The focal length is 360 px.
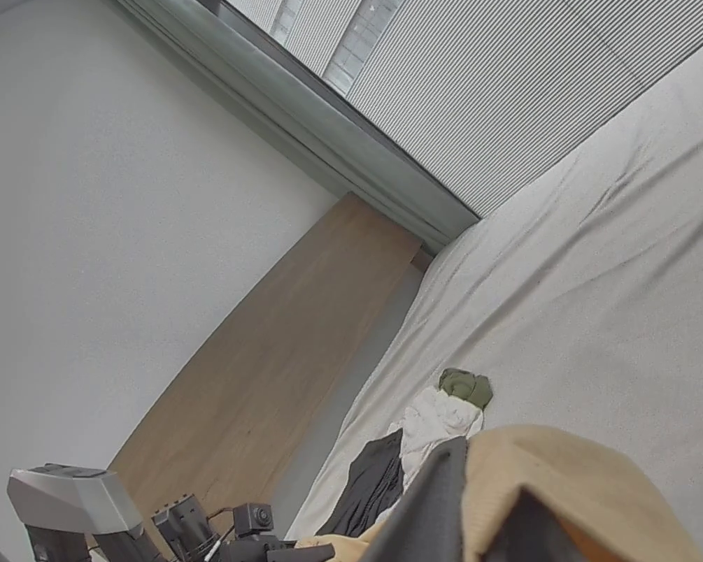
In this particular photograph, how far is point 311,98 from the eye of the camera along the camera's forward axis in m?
1.328

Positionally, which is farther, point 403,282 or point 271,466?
point 403,282

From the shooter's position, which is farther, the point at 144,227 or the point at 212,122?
the point at 212,122

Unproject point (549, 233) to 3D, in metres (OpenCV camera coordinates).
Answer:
(0.421, -0.102, 0.697)

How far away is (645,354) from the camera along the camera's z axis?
29.5 centimetres

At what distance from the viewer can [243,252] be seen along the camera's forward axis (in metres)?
1.291

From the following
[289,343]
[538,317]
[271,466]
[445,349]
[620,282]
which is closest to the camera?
[620,282]

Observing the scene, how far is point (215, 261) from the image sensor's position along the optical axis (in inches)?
48.72

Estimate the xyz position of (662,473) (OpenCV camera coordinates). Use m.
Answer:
(0.236, 0.167, 0.203)

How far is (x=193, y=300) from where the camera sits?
3.774 ft

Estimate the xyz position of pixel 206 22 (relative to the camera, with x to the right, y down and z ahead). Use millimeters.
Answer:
(-672, -1024, 1317)

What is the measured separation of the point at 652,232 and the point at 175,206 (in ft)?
4.516

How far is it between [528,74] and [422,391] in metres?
1.011

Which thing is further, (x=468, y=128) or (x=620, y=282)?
(x=468, y=128)

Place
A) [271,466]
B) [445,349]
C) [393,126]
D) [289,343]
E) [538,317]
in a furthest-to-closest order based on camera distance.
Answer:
1. [393,126]
2. [289,343]
3. [271,466]
4. [445,349]
5. [538,317]

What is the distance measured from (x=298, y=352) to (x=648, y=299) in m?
0.992

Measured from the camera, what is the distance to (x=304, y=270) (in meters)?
1.301

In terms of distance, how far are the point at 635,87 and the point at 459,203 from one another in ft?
2.504

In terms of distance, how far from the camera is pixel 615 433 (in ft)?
0.885

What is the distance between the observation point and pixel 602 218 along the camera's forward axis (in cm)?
52.4

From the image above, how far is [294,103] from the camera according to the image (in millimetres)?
1343

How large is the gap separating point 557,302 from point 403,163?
3.203ft

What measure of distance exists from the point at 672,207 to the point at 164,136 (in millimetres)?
1620
